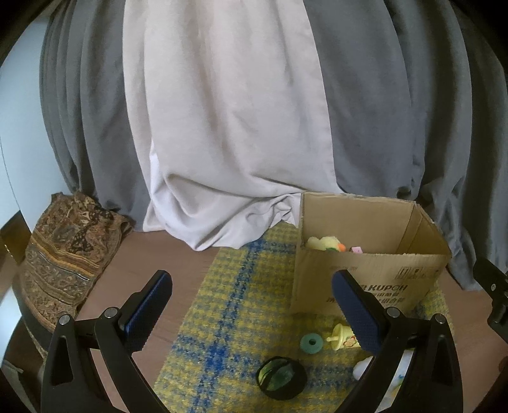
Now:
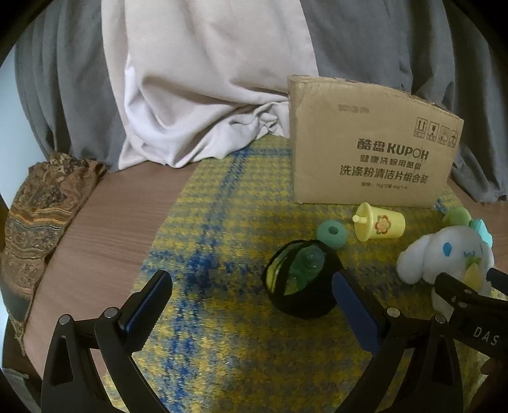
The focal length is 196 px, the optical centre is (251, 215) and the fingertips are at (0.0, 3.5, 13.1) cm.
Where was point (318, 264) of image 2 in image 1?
[288, 378]
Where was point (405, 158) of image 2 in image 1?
[384, 291]
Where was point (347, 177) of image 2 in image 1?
[332, 303]
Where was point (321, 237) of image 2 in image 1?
[302, 345]
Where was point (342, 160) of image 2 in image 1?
[329, 295]
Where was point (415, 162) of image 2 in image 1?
[393, 292]
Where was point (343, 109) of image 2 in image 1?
[335, 268]
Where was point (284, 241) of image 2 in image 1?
[277, 343]
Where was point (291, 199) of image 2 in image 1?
[289, 307]
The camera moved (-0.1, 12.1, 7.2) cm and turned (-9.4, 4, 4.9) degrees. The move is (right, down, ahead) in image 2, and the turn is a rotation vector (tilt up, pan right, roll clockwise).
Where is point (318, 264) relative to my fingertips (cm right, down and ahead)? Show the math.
Same point in image 1: (288, 378)
Lens distortion: too large to triangulate
Depth by eye ≈ 12.1 cm
Right of the camera ≈ 4.4 cm
Down from the camera ≈ 3.3 cm
From the fingertips = (right, down, depth) − fingertips = (4.4, 3.3, 12.1) − (0.0, 3.5, 13.1) = (4.4, -0.2, -1.0) cm
Is that point where the fingertips would close? maybe
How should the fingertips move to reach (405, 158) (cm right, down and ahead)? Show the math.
Same point in image 1: (384, 291)
Lens distortion: too large to triangulate
Depth by eye ≈ 16.8 cm
Right of the camera ≈ 17.9 cm
Down from the camera ≈ -6.7 cm
From the fingertips = (right, down, depth) − fingertips = (17.9, -6.7, 16.8) − (0.0, 3.5, 13.1) = (17.9, -10.2, 3.7) cm
Is that point where the fingertips would close? no
